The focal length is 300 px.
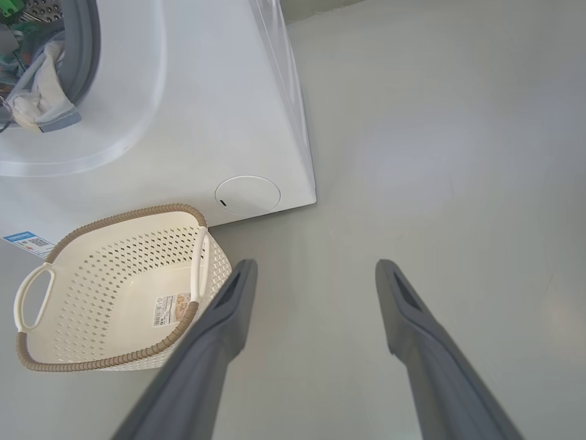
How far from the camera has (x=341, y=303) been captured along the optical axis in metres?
0.44

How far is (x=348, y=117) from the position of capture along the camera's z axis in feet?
2.11

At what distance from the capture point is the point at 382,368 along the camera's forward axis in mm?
383

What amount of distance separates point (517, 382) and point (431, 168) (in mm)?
338

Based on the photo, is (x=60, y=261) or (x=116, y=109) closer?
(x=116, y=109)

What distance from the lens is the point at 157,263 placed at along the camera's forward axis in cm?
56.7

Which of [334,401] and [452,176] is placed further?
[452,176]

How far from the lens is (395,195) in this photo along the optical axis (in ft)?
1.68

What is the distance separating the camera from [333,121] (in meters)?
0.65

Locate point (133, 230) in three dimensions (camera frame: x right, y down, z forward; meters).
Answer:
(-0.258, 0.016, 0.496)

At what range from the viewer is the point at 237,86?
13.18 inches

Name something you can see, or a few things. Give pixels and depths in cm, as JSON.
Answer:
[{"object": "basket", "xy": [117, 256], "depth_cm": 54.0}, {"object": "washing machine", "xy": [221, 123], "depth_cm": 37.5}, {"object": "grey floor", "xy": [495, 184], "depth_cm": 46.8}]

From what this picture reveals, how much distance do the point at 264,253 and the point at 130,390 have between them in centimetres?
29.6

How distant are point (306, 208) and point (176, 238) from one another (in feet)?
0.75

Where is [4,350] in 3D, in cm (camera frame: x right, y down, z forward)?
(-56.1, 25.4, 58.1)

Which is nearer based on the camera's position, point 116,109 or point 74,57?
point 74,57

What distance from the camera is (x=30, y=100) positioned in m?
0.33

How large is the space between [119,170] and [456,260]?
1.633 feet
